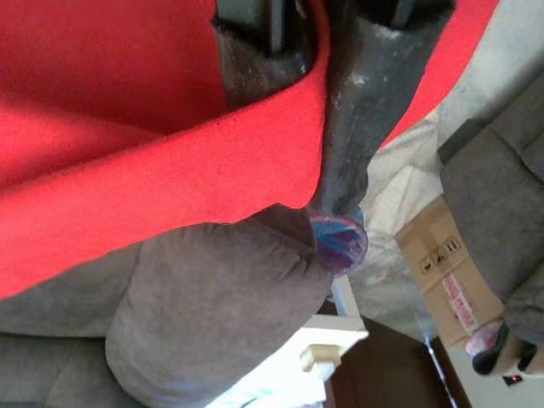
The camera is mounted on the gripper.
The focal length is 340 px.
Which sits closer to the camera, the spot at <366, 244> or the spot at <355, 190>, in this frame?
the spot at <355, 190>

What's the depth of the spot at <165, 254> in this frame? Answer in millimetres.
about 450 millimetres

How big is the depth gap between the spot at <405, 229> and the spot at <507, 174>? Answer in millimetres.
about 443 millimetres

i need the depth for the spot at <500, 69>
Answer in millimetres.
about 844 millimetres

